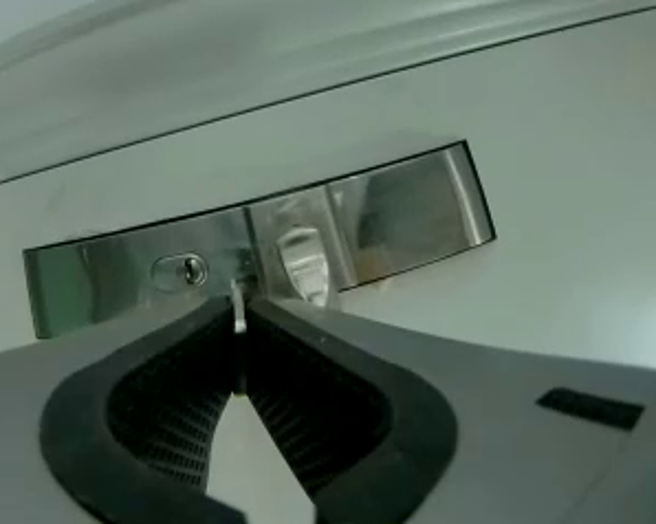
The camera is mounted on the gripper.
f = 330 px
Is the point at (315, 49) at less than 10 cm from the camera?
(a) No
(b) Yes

a

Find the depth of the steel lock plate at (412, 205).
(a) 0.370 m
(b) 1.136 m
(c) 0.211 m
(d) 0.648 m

c

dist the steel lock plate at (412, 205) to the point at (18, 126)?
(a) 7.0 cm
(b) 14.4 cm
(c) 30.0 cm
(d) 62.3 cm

c

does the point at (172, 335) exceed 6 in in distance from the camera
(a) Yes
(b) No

b

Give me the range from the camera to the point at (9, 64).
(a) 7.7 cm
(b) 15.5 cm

b

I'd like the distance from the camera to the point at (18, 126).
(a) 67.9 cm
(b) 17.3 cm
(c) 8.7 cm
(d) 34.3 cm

b

